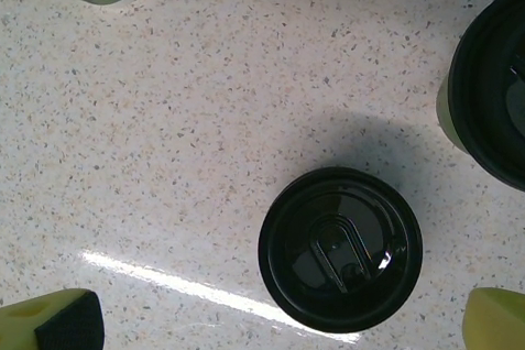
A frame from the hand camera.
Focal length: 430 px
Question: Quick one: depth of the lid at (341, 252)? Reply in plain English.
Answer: Depth: 25.1 centimeters.

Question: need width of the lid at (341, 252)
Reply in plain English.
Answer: About 8.9 centimeters.

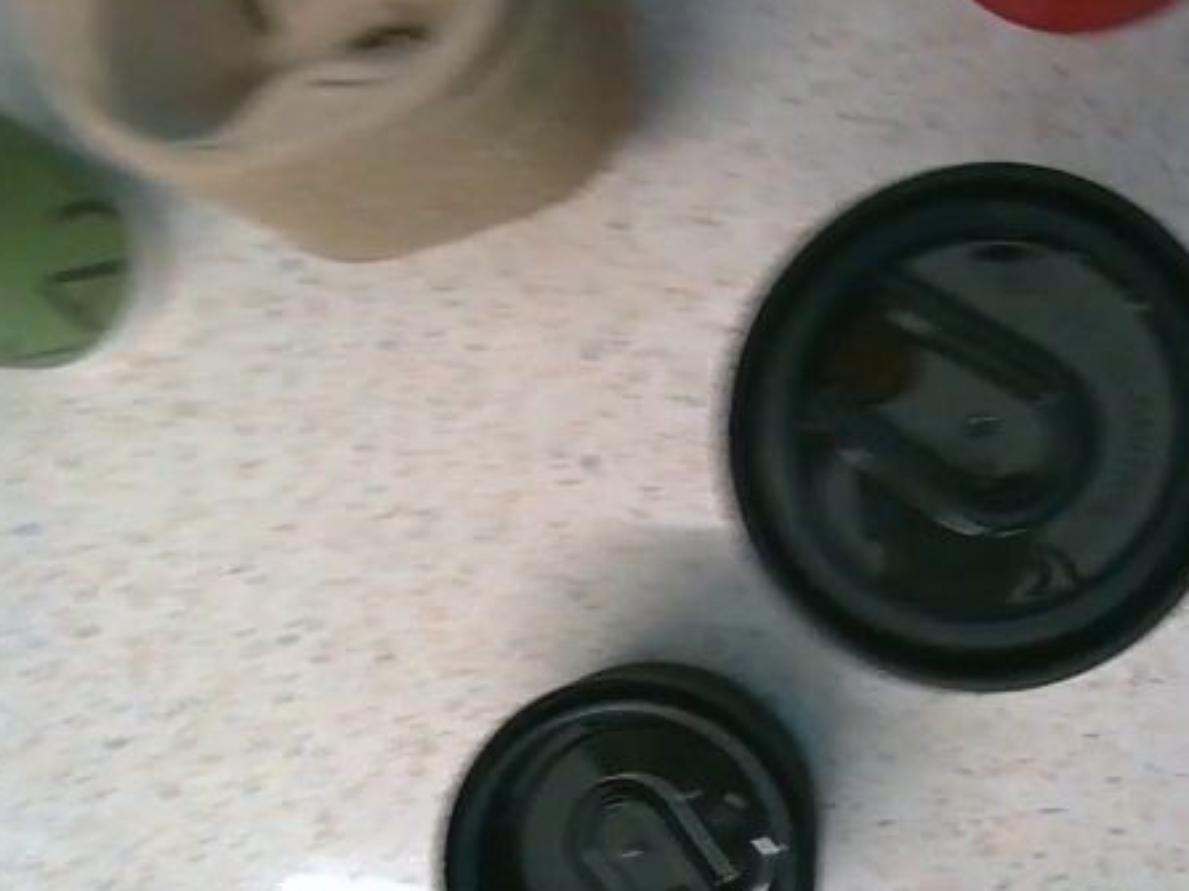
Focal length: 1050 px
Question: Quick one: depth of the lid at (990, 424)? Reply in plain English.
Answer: Depth: 16.6 centimeters.

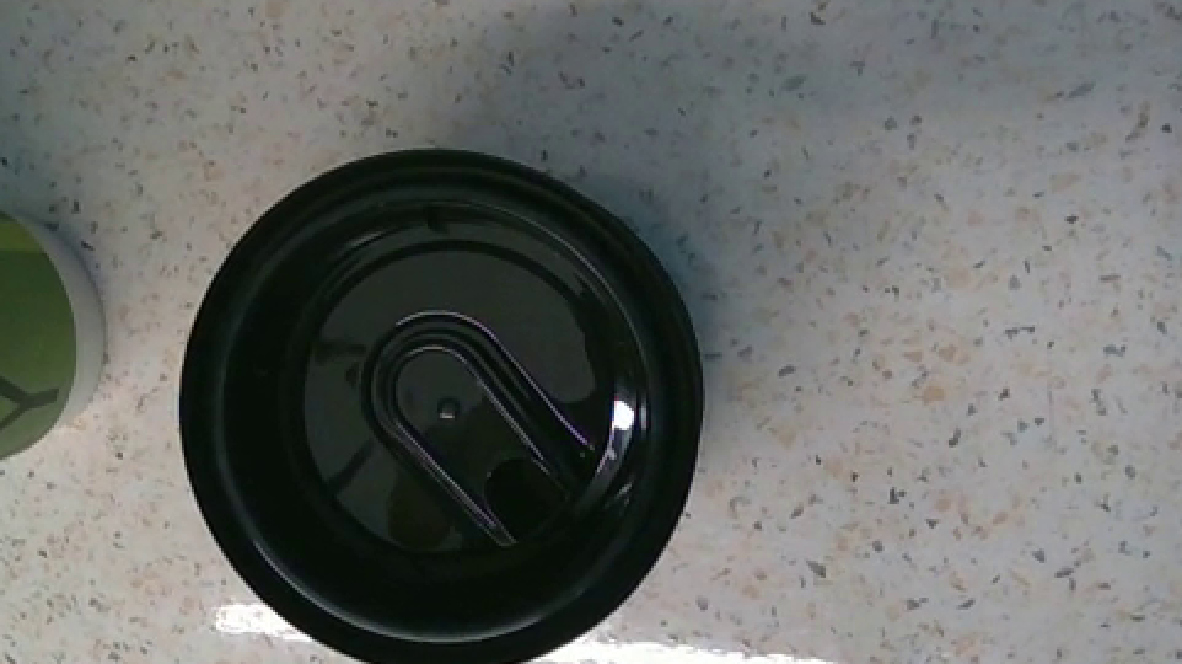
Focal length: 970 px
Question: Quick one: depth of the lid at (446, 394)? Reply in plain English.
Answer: Depth: 18.0 centimeters.

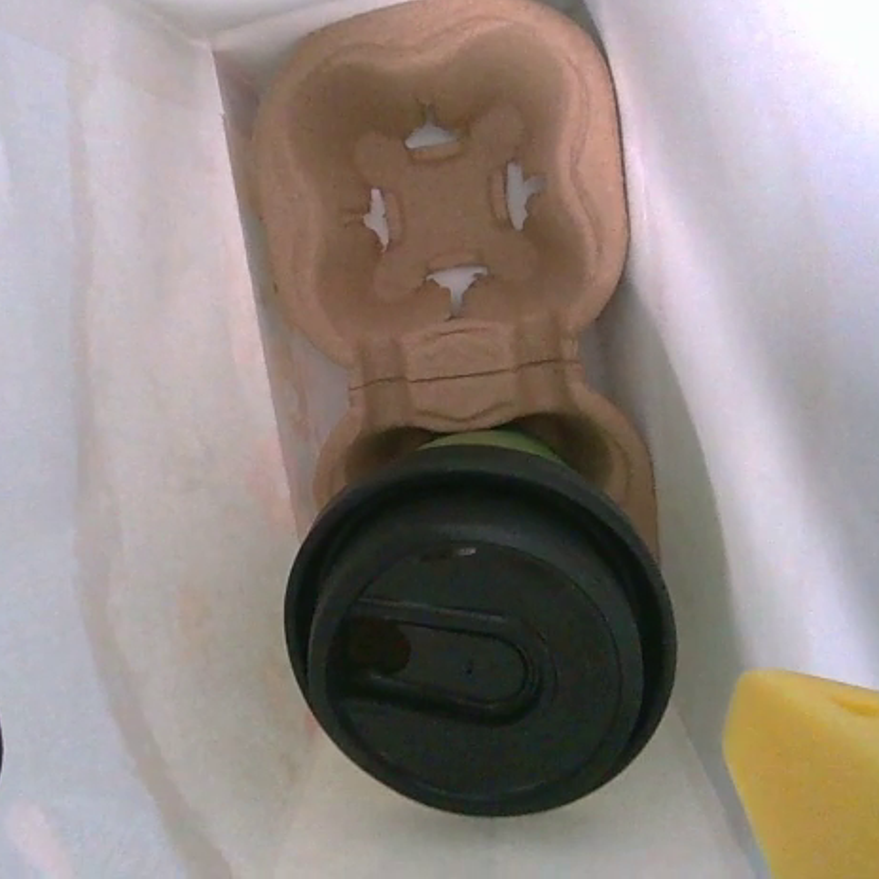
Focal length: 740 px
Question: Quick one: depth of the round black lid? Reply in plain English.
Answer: Depth: 15.6 centimeters.

